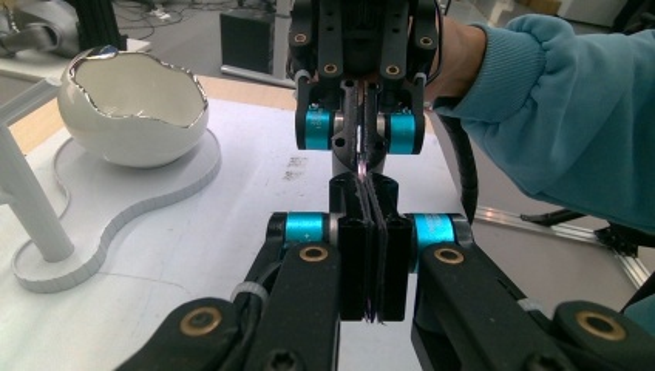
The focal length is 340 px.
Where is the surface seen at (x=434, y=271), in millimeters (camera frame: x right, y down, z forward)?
(22, 18, 68)

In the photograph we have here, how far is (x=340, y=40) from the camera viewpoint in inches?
6.01

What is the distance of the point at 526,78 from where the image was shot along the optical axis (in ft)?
0.849

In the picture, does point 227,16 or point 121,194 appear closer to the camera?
point 121,194

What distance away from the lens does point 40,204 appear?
234 mm

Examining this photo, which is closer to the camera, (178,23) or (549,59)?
(549,59)

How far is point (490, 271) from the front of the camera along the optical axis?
0.222ft

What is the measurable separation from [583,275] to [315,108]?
1.687 metres

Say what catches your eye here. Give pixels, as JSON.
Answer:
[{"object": "thin purple band", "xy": [360, 170]}]

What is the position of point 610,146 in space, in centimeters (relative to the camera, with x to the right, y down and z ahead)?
(22.9, -3.2, 26.8)

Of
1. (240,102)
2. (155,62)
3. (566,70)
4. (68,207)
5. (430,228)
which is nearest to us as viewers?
(430,228)

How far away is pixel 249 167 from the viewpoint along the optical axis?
41.1cm

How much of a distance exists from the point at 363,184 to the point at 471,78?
20.7 cm

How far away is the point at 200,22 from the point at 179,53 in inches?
28.66

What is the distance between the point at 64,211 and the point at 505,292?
0.360 meters

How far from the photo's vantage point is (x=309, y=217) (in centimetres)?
9.2

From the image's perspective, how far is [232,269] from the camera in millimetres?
298

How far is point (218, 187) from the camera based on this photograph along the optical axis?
376mm
